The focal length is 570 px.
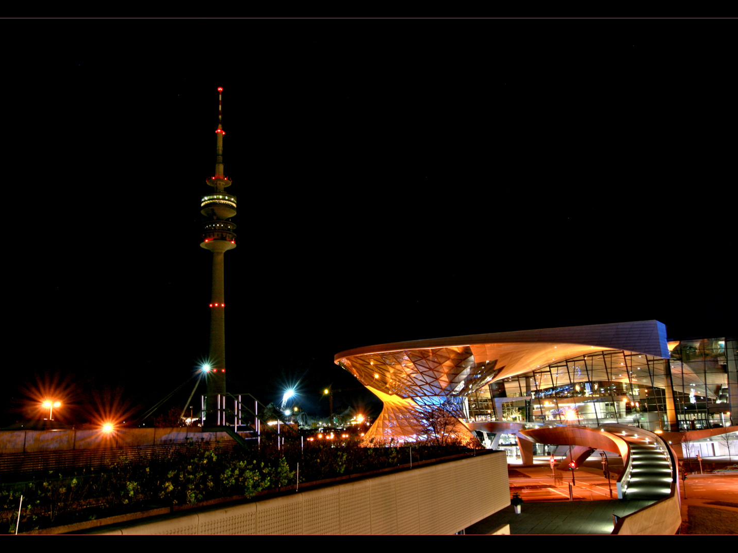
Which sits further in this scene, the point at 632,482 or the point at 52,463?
the point at 632,482

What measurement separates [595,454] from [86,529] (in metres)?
59.2

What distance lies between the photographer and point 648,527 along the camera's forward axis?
14.6m

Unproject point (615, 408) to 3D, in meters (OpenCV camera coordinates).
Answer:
(22.62, 12.16, 52.81)

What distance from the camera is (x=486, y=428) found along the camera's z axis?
57.6 m

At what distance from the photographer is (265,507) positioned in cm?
952

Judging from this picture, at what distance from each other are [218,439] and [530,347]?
23.8 meters

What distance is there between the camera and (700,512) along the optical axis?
2299cm

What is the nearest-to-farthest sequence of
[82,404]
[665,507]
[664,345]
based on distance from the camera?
[665,507] < [664,345] < [82,404]

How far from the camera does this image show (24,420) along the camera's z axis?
39.9 meters

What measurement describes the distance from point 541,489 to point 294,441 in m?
16.0

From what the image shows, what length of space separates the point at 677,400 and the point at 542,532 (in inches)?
1547

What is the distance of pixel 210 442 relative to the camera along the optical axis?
2601 centimetres

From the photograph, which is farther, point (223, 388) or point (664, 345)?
point (223, 388)

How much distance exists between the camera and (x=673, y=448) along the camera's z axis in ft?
159

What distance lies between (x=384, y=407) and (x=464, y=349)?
12.0 metres

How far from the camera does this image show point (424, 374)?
4797 cm

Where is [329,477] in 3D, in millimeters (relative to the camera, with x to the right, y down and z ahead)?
(-919, 4661, 13171)

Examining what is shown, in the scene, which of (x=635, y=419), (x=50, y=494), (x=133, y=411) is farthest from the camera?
(x=133, y=411)

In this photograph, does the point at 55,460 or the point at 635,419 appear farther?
the point at 635,419

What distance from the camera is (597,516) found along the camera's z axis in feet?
58.8

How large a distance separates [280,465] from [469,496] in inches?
343

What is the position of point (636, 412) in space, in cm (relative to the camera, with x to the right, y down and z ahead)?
(2391, 1220, 5159)
